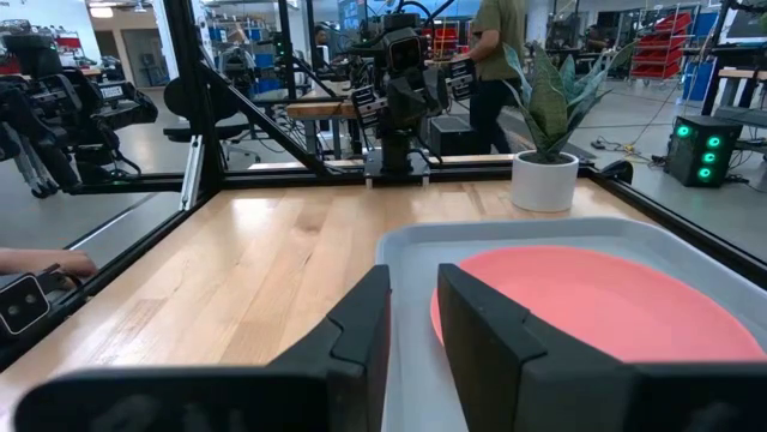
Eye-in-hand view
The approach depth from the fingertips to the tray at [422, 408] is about 113 millimetres.
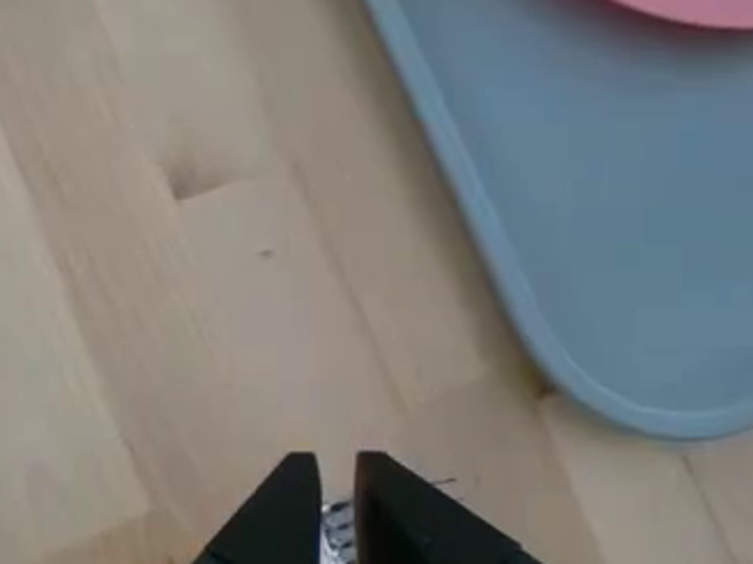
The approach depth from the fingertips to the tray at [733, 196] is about 204 millimetres.
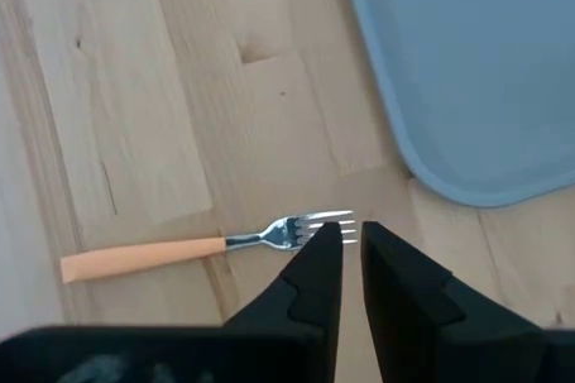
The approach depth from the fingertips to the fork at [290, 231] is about 165 millimetres.
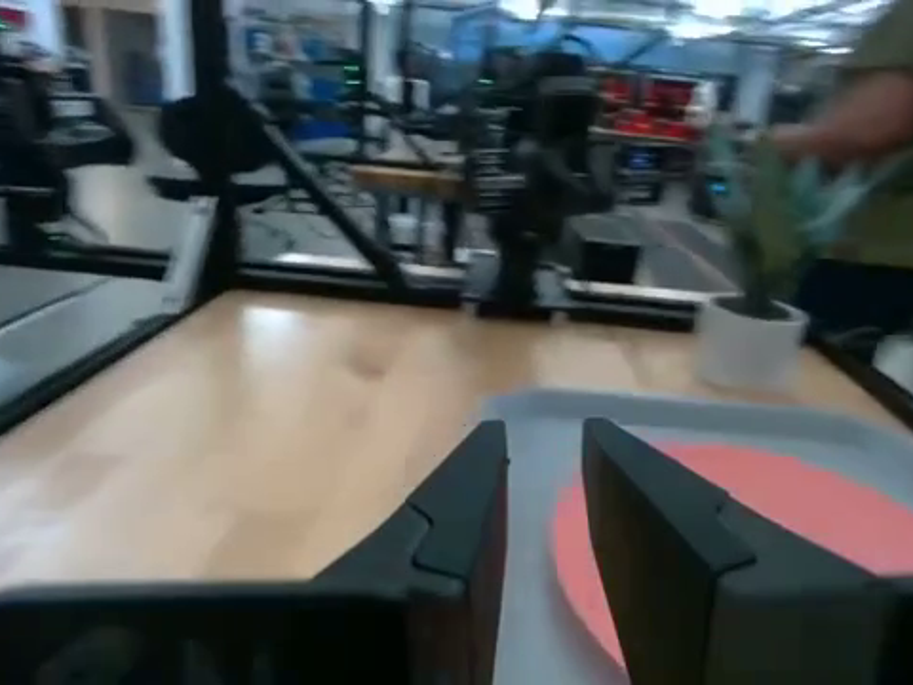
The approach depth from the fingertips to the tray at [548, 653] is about 122 millimetres.
